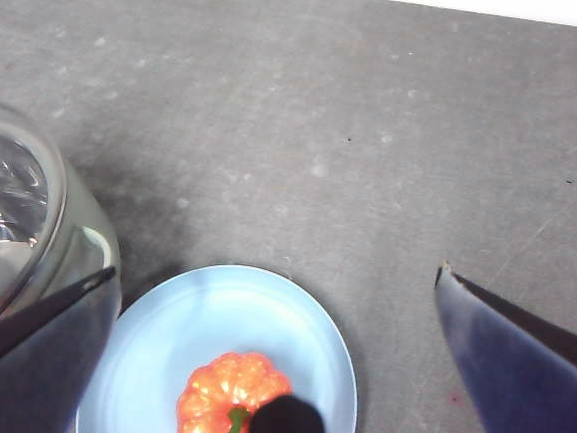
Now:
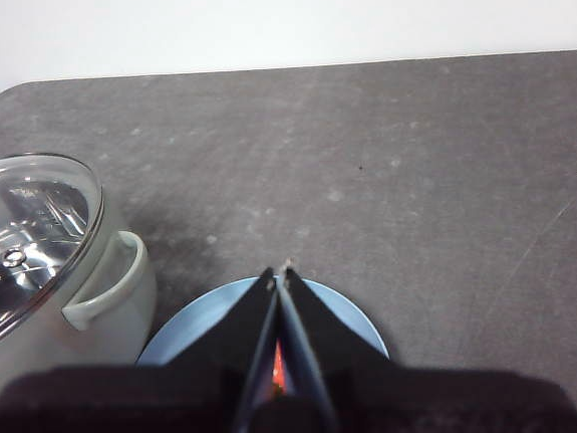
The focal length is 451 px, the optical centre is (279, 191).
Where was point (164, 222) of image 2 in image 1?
[130, 172]
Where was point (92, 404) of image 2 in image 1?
on the gripper
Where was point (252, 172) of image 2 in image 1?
[232, 123]
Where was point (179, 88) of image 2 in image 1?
out of view
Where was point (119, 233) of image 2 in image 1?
[84, 230]
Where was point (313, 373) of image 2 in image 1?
on the gripper
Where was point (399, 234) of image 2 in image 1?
[380, 228]
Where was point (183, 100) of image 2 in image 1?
[157, 9]
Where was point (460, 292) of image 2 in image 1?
[430, 305]
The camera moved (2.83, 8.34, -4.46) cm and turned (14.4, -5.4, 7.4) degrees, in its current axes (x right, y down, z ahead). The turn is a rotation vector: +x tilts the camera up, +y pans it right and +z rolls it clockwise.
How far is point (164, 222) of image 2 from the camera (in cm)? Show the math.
Same point in image 1: (130, 172)
Lens distortion: small
Corrected for the turn = (130, 172) rotated by (-14.4, 5.4, -7.4) degrees = (179, 302)
Disparity in y = 302 − 222 = 80 px
Pixels from centre = 302 − 191 = 111 px
Depth = (focal length × move down − pixels from centre × move ahead) / disparity = (451 × 8.34 − 111 × (-4.46)) / 80 = (3761.34 − (-495.06)) / 80 = 4256.4 / 80 = 53.2 cm
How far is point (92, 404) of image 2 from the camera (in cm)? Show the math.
Same point in image 1: it moves with the camera, so can't triangulate
Depth ≈ 5.2 cm
